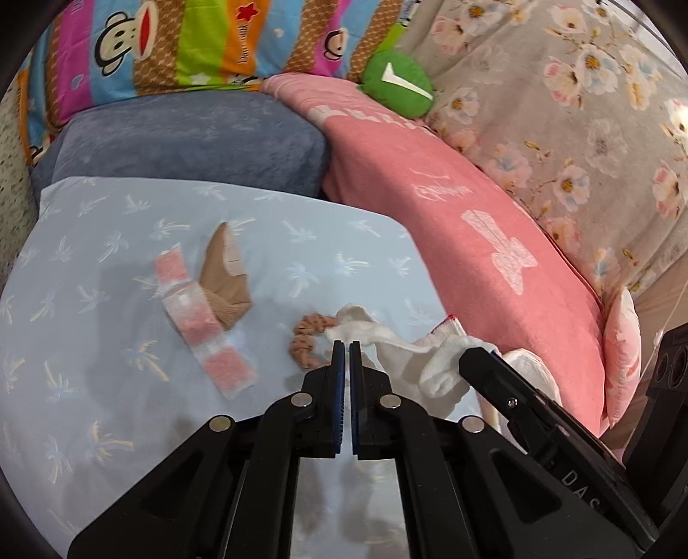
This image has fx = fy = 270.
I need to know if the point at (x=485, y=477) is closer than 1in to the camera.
Nope
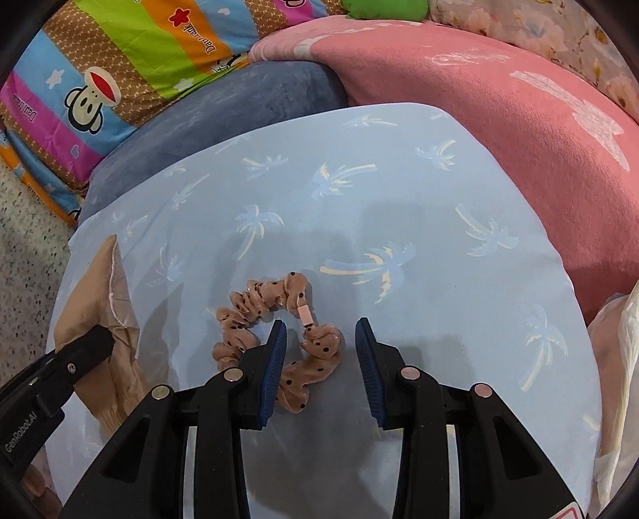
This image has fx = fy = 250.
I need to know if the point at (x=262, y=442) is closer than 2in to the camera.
Nope
